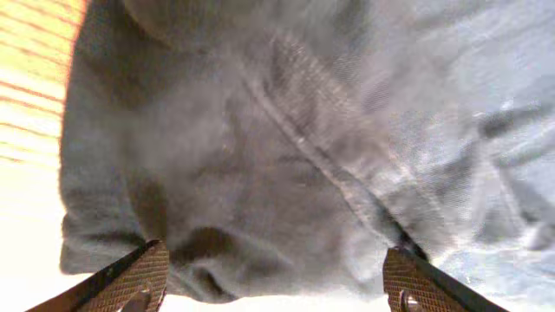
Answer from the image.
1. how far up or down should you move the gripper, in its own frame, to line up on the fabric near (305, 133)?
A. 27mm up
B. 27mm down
A
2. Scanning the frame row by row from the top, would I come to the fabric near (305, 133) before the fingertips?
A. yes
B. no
A
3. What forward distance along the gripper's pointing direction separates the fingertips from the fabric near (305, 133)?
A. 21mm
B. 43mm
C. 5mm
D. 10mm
B
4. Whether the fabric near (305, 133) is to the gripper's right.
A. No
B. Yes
B
